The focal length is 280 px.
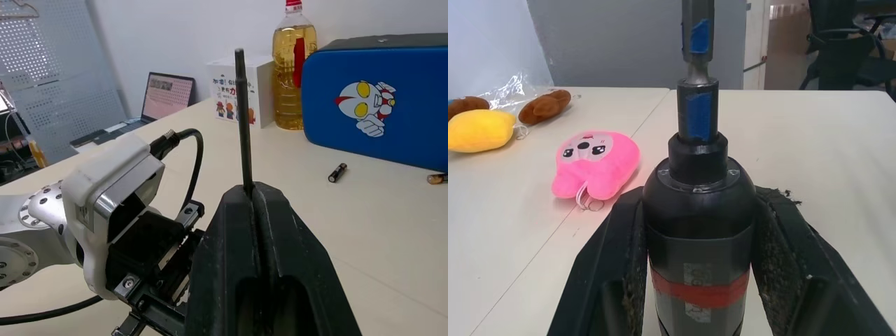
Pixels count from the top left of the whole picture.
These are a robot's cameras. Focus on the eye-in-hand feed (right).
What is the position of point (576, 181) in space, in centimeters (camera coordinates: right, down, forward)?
(-9.6, 1.1, 27.9)

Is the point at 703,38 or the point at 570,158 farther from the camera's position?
the point at 570,158

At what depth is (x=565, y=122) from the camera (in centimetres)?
49.7

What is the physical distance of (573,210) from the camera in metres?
0.295

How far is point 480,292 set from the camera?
22.5 cm

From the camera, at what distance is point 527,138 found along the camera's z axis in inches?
18.05

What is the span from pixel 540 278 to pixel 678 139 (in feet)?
0.712

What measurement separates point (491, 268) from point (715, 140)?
26.0 cm

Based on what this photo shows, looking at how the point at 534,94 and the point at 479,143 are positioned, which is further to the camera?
the point at 534,94

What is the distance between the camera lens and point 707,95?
6.9cm

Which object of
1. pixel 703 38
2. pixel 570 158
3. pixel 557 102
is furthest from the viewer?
pixel 557 102

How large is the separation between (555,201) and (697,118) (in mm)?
282

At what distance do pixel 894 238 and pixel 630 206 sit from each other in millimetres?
258

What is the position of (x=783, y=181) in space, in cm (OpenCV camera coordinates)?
(12.4, 1.3, 30.5)

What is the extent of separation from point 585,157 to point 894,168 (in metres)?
0.342

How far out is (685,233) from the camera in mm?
73

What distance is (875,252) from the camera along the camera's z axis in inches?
8.77

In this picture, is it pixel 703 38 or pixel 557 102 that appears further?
pixel 557 102

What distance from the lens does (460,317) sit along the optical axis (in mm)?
209

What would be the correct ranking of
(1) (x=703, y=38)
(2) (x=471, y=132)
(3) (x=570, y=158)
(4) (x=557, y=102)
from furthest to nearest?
(4) (x=557, y=102) → (2) (x=471, y=132) → (3) (x=570, y=158) → (1) (x=703, y=38)

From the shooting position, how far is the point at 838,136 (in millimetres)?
372

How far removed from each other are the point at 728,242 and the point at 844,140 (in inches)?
14.34

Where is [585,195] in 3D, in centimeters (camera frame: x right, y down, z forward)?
(-9.0, 2.6, 28.9)
